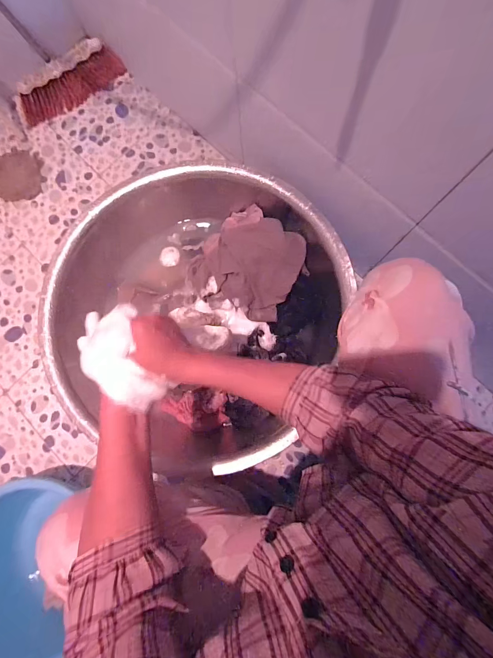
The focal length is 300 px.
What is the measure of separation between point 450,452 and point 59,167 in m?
1.175

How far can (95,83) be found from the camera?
961 mm

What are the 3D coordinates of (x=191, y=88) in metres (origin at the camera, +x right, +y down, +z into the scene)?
(-0.180, -0.782, 0.987)

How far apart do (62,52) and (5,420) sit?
1.099 metres

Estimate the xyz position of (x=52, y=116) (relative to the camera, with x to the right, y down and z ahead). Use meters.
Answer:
(-0.615, -0.675, 0.961)

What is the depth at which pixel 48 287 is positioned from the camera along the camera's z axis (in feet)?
2.164

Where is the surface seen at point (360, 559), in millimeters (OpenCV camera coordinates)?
(85, 172, 226)

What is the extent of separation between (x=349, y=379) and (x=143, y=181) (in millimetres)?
634

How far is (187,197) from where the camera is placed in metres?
0.759

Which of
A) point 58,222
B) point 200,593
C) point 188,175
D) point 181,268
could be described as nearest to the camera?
point 200,593

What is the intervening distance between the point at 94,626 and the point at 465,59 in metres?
0.675

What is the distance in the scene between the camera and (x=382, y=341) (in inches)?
14.44

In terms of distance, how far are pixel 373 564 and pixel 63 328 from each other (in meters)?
0.709

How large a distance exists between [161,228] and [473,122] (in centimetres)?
64.0

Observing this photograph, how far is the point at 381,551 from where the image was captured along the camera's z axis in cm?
21.6

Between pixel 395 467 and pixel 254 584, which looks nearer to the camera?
pixel 395 467

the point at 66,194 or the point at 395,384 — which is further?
the point at 66,194

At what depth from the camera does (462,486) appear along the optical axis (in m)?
0.213

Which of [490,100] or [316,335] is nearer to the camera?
[490,100]

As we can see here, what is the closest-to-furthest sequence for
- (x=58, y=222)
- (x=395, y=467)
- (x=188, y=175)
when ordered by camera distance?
(x=395, y=467)
(x=188, y=175)
(x=58, y=222)

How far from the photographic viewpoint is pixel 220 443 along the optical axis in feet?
2.359

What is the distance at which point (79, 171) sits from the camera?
3.051 ft

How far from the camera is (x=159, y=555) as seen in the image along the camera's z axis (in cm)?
33.1
